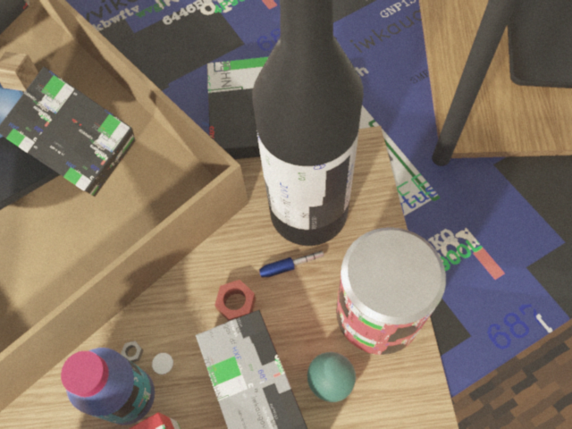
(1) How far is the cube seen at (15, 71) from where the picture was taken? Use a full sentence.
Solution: From the viewpoint of this photo, the cube seen at (15, 71) is 56.2 cm away.
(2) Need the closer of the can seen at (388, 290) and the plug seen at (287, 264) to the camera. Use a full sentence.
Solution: Comparing the can seen at (388, 290) with the plug seen at (287, 264), the nearer to the camera is the can.
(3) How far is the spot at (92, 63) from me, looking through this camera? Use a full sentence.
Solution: Relative to the camera, the spot at (92, 63) sits at a depth of 65.3 cm.
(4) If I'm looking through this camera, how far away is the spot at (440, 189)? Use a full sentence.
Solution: From where the picture was taken, the spot at (440, 189) is about 57.2 cm away.
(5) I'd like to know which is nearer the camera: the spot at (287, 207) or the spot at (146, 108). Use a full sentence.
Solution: Looking at the spot at (287, 207) and the spot at (146, 108), the camera sits closer to the spot at (287, 207).
